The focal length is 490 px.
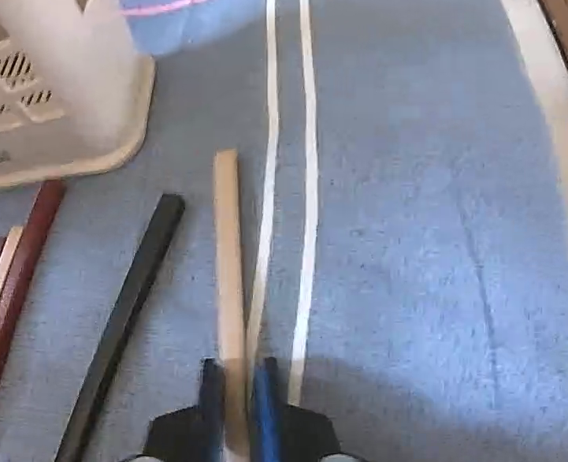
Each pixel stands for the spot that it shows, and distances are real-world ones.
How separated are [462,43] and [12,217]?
0.204 metres

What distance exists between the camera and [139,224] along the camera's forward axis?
0.560 ft

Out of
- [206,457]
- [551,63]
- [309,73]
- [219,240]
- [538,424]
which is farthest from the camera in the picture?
[551,63]

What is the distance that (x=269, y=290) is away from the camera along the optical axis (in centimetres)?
15.0

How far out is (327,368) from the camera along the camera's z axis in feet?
0.448

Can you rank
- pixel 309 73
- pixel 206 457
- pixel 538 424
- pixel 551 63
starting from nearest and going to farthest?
pixel 206 457, pixel 538 424, pixel 309 73, pixel 551 63

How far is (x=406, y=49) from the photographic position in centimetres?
19.0

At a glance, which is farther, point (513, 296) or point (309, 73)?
point (309, 73)

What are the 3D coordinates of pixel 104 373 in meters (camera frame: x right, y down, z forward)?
(-0.055, 0.043, 0.137)

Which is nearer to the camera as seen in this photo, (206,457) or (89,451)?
(206,457)

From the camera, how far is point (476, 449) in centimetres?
11.8

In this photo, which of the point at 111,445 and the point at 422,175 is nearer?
the point at 111,445

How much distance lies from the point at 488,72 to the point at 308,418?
0.154m

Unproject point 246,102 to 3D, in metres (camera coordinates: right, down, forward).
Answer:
(-0.014, -0.051, 0.188)

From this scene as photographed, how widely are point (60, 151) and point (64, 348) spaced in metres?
0.074

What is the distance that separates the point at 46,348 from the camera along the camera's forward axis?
15.0 cm

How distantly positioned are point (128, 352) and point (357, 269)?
3.03 inches

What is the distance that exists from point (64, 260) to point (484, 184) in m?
0.153

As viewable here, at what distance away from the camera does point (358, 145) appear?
17.2 cm

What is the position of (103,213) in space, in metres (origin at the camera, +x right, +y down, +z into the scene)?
(-0.068, -0.007, 0.174)

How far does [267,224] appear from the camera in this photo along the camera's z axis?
0.161 m

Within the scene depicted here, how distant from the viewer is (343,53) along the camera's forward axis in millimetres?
192

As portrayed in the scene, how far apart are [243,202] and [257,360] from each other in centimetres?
5.6
